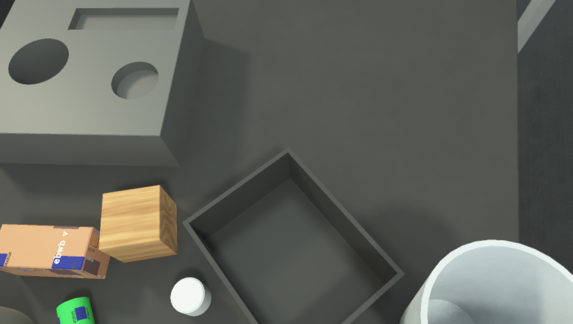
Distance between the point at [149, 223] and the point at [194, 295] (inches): 2.3 inches
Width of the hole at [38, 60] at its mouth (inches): 2.0 inches
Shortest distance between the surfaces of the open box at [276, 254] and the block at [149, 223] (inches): 0.7 inches
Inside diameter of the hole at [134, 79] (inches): 1.5 inches
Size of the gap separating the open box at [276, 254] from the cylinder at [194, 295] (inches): 0.5 inches
